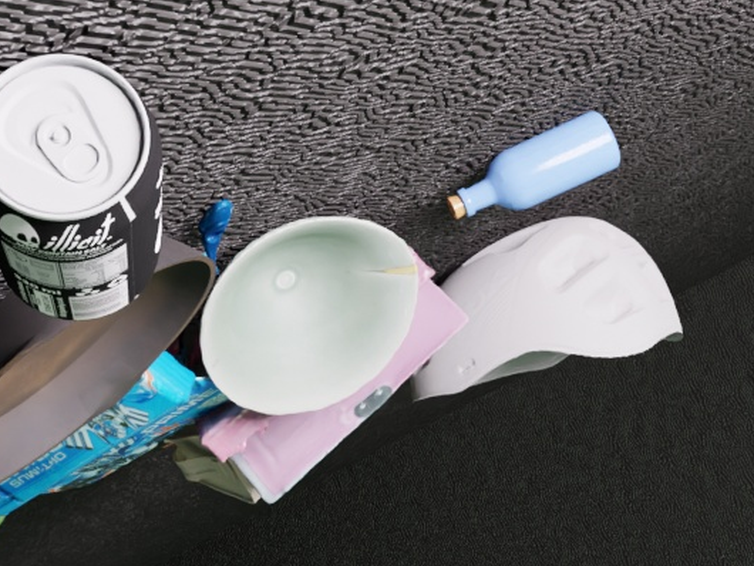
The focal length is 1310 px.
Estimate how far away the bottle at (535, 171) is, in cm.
99.4
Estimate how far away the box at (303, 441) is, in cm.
108.1
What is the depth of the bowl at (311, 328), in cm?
98.7
